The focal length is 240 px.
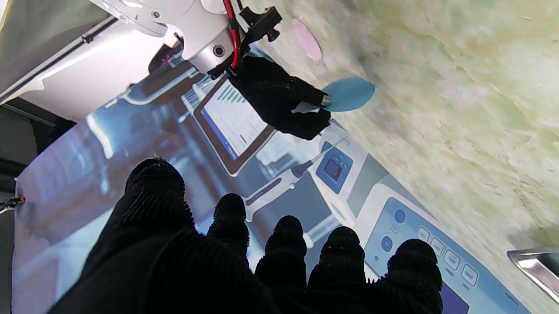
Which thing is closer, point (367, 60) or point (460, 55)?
point (460, 55)

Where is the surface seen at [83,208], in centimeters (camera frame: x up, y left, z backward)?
(-18.2, 69.0, -84.2)

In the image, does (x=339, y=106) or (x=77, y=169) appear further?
(x=77, y=169)

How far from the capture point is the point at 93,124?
104.2 centimetres

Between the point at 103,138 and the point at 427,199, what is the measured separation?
1.150m

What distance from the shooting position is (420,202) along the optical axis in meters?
0.514

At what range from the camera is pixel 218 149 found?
80.8cm

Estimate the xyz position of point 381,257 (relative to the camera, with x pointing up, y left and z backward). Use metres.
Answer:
(-0.226, -0.237, -0.534)

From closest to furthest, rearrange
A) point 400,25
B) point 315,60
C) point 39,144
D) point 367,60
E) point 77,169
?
point 400,25
point 367,60
point 315,60
point 77,169
point 39,144

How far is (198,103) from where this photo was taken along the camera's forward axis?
94.0 centimetres

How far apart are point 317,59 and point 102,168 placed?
901 mm

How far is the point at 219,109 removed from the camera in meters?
0.896

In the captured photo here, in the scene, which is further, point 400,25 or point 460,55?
point 400,25

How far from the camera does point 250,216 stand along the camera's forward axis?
66.4 centimetres

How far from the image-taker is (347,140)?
0.672 m

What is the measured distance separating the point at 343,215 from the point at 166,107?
2.631 feet

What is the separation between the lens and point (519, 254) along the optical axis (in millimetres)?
273

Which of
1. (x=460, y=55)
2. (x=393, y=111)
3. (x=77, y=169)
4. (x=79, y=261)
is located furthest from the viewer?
(x=77, y=169)

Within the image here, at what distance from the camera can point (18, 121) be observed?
2.619 m

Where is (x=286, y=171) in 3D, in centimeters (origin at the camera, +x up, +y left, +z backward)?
(-4.0, -3.0, -69.1)

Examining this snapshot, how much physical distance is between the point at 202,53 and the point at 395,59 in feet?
0.707

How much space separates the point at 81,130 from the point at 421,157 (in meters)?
1.293

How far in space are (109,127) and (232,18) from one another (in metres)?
1.000
